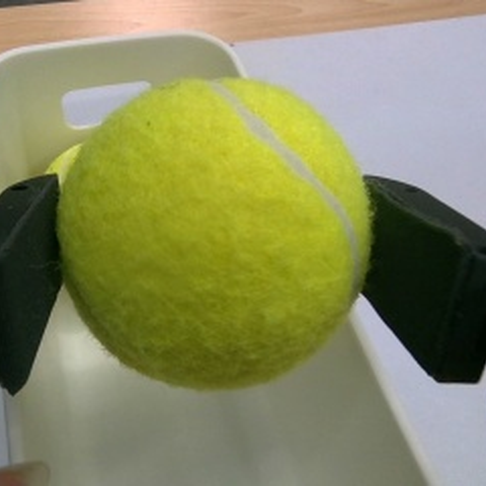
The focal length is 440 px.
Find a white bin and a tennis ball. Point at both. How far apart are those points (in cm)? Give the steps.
White bin: pixel (17, 96), depth: about 17.7 cm
Tennis ball: pixel (211, 233), depth: about 6.3 cm
Difference across the image: about 9.1 cm
Depth difference = 17.7 - 6.3 = 11.4 cm
Straight-line distance = sqrt(difference across the image^2 + depth difference^2) = sqrt(9.1^2 + 11.4^2) = 14.6 cm
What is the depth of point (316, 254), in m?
0.07
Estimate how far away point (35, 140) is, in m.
0.20
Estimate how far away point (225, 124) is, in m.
0.07
